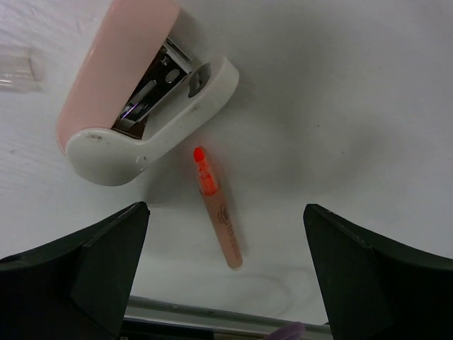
the orange marker at <211, 191> left-right offset	Left: 6 millimeters.
the pink stapler at <137, 99> sideways correction	Left: 27 millimeters.
